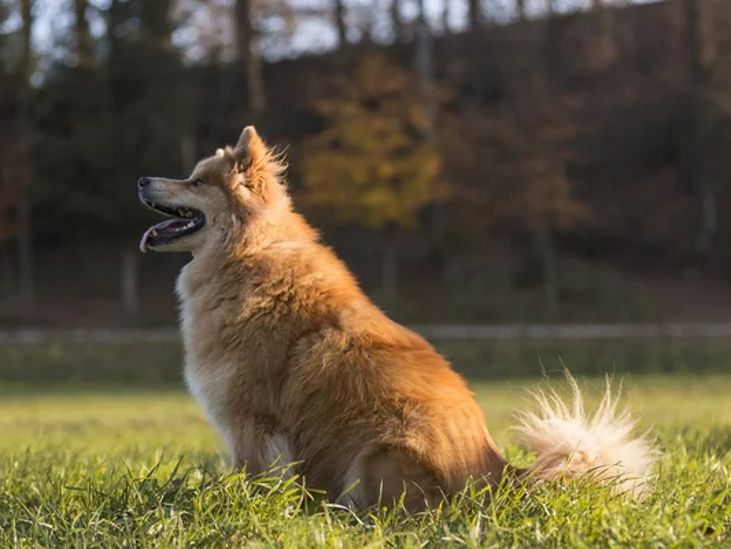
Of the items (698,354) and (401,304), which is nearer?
(698,354)

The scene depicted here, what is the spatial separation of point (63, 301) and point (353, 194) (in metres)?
10.0

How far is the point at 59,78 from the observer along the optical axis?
3188cm

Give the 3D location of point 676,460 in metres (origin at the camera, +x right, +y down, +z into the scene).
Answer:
(1.94, 1.16, 5.88)

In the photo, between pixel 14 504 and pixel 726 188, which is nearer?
pixel 14 504

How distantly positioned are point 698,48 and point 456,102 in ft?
30.4

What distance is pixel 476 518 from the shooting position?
425 centimetres

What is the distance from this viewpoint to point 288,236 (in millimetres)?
5508

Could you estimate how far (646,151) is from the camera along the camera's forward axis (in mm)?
36760

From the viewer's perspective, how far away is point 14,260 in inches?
1296

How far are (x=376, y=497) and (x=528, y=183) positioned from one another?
2517 cm

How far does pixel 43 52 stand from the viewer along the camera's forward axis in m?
32.2

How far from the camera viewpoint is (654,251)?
33.4 metres

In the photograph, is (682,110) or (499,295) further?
(682,110)

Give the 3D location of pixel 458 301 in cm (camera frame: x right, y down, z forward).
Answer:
(280, 80, 2841)

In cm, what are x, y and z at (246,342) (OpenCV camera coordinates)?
(-63, 36, 499)

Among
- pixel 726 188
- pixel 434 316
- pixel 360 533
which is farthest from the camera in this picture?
pixel 726 188

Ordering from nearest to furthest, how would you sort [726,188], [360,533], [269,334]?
1. [360,533]
2. [269,334]
3. [726,188]

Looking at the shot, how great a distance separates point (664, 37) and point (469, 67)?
10337mm

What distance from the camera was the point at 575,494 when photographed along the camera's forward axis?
14.7ft

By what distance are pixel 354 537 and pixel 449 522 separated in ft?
1.59

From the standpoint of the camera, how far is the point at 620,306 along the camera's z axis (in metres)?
28.0

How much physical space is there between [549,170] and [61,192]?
1563 cm
